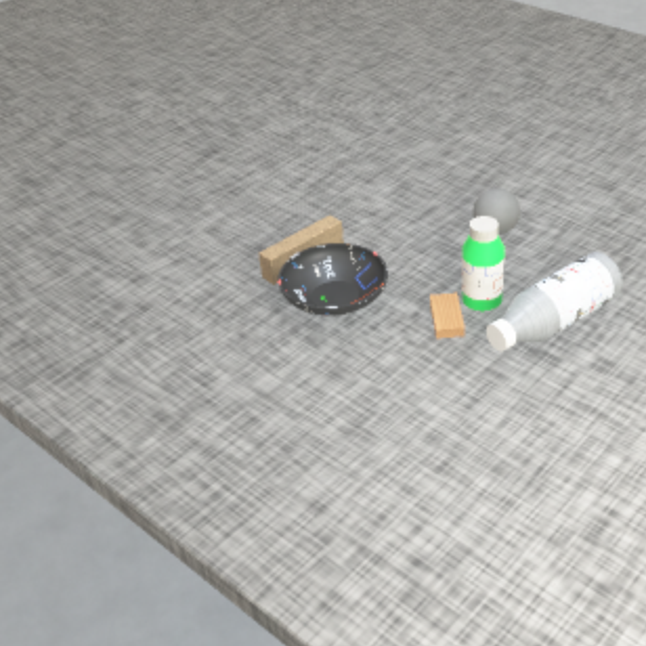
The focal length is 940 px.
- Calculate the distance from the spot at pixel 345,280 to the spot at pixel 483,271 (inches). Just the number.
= 6.7
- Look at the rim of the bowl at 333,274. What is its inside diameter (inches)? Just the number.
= 4.5
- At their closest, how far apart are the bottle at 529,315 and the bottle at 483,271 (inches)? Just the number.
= 1.3
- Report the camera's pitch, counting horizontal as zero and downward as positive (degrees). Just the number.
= 39
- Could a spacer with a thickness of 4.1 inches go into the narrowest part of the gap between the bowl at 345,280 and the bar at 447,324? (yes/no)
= No
